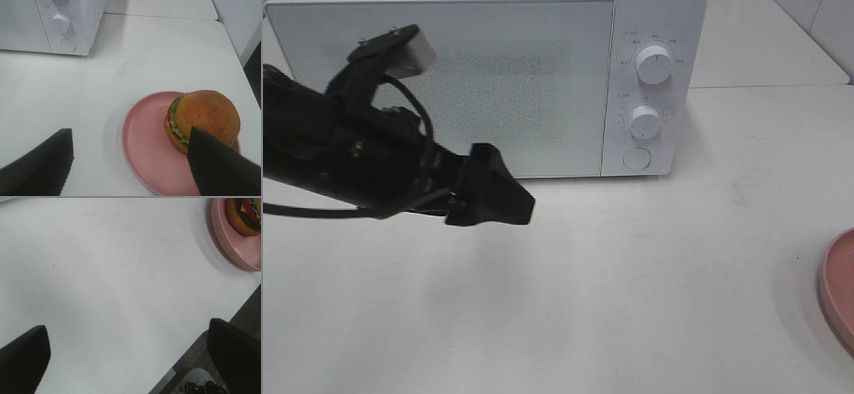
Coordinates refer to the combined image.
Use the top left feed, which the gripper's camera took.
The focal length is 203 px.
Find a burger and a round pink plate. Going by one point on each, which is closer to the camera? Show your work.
Burger: at (202, 118), depth ≈ 30.3 cm
Round pink plate: at (143, 151), depth ≈ 36.7 cm
Compare the depths: 30.3 < 36.7
Closer to the camera: burger
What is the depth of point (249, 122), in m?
0.427
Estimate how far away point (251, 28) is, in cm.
52.3
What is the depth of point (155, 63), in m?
0.539
